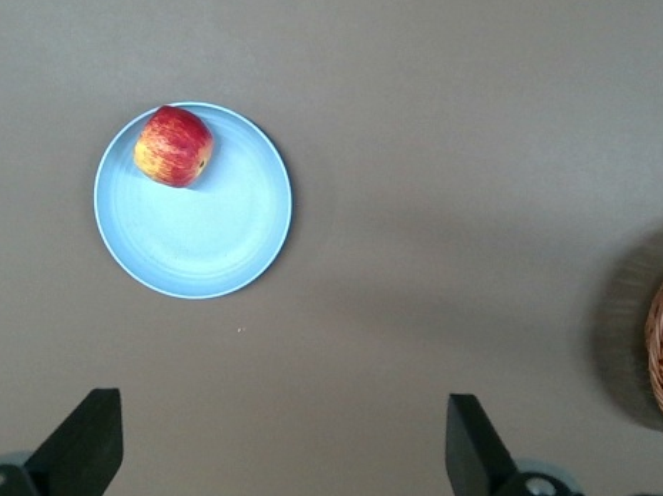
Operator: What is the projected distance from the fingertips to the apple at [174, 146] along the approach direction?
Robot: 349 millimetres.
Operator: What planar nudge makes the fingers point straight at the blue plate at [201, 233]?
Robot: 114 millimetres left, 9 millimetres up.
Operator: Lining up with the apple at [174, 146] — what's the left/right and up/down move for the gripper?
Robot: 122 millimetres left, 97 millimetres up.
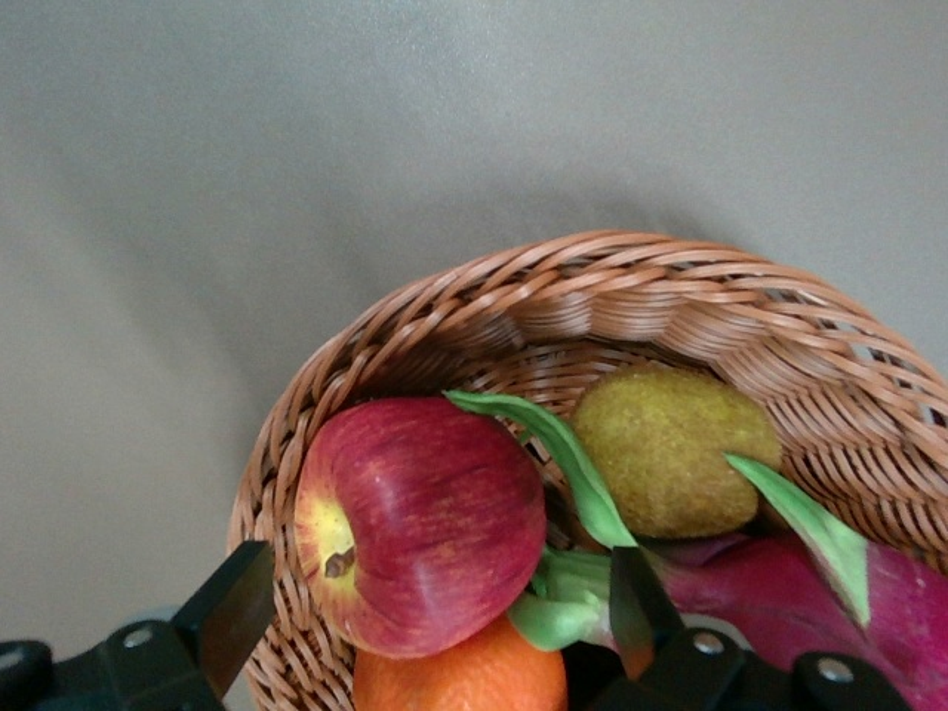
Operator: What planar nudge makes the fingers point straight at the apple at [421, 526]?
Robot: 3 millimetres left, 25 millimetres up.
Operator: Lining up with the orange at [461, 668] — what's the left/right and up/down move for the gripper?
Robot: 5 millimetres right, 29 millimetres down.
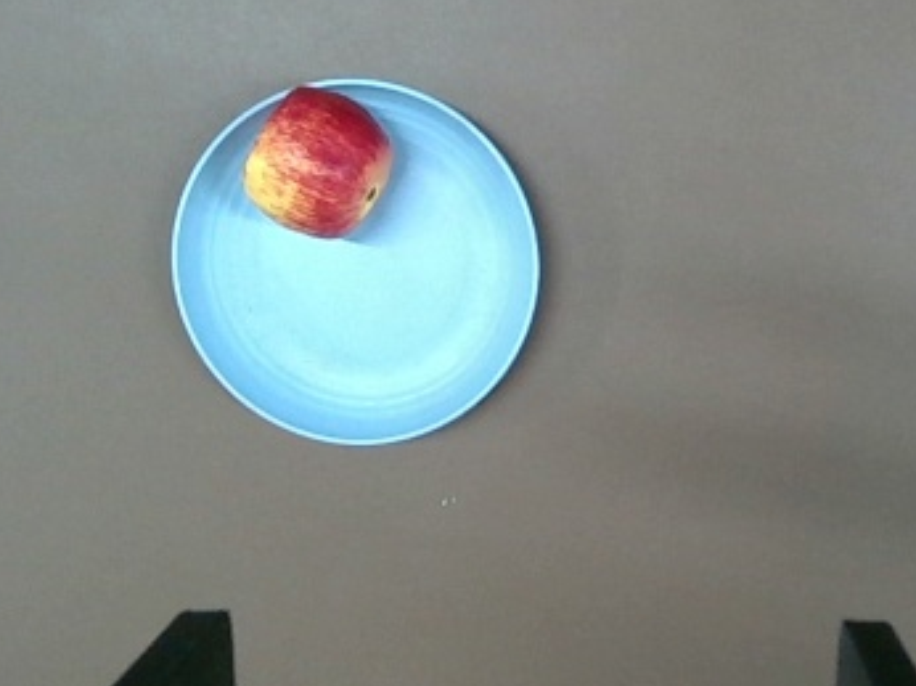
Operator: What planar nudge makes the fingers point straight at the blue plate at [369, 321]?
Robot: 122 millimetres left, 9 millimetres up.
